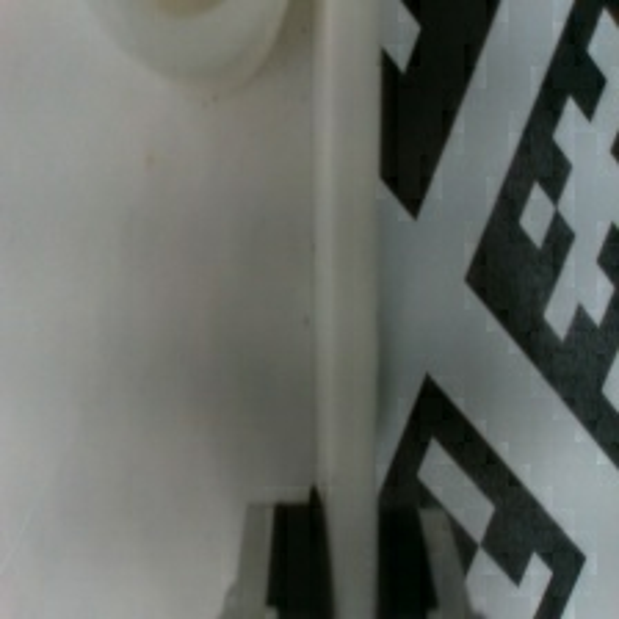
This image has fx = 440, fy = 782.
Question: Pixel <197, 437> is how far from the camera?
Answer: About 7.8 centimetres

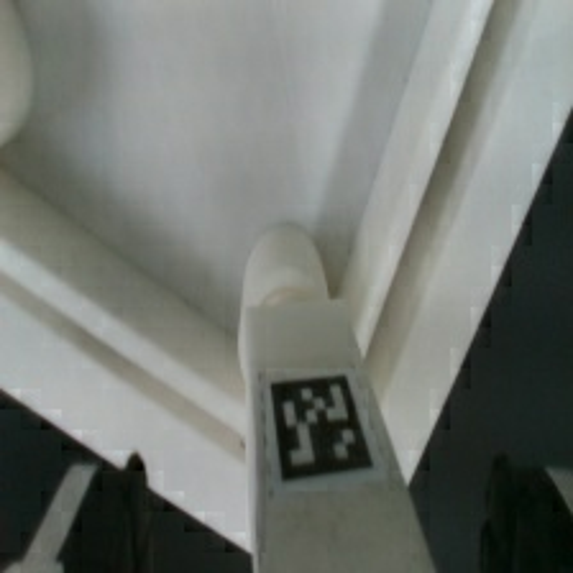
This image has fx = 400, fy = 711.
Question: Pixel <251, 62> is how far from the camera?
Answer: About 14.3 centimetres

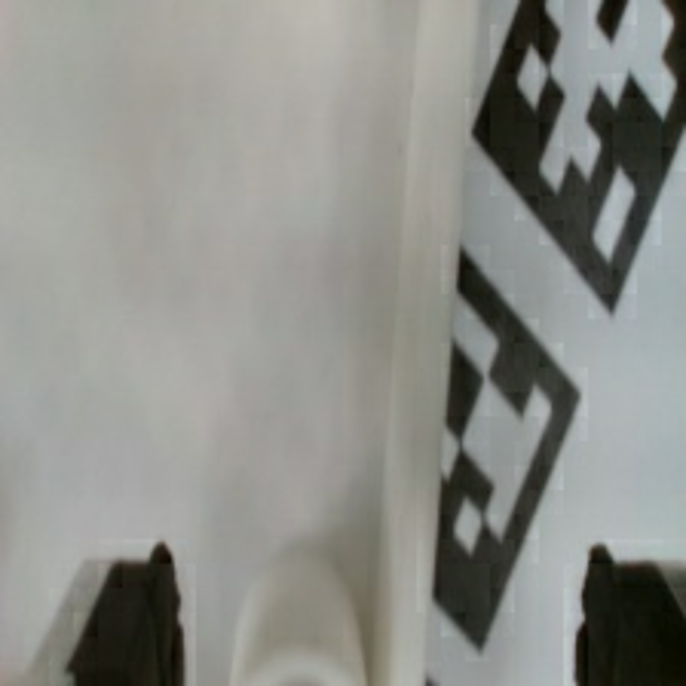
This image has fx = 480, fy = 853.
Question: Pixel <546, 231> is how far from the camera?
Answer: About 12.9 centimetres

